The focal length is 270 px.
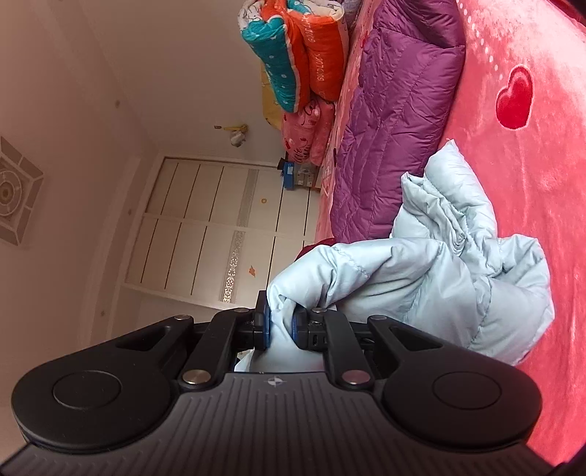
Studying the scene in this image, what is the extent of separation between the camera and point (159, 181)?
3109 mm

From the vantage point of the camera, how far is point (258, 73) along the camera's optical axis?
6.081 feet

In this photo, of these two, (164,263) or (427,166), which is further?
(164,263)

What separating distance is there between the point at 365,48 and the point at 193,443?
60.5cm

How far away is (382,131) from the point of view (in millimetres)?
350

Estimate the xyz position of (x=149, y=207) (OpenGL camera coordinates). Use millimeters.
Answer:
(-1570, 318, -2991)

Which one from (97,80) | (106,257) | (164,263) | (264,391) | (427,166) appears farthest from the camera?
(164,263)

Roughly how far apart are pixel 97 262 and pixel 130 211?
0.715 m

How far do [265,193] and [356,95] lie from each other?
8.407 ft

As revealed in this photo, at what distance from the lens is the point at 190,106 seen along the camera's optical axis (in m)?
2.304

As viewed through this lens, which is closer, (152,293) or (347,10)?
(347,10)

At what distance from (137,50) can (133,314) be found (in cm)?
267.4

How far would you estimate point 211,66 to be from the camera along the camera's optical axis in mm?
1818

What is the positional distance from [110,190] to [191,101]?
4.073 ft

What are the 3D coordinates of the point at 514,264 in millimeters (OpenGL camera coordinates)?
(160, -21, -136)

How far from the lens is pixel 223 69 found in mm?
1840

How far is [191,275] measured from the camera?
274.4 cm

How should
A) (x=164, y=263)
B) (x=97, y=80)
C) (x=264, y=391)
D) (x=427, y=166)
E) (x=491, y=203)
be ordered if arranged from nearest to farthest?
(x=264, y=391) → (x=491, y=203) → (x=427, y=166) → (x=97, y=80) → (x=164, y=263)

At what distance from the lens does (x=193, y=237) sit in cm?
287.4

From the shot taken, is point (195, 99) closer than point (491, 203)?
No

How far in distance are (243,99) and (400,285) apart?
93.57 inches

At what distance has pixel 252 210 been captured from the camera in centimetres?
297.1

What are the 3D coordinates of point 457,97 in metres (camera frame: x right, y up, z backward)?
(0.215, 0.166, -0.250)
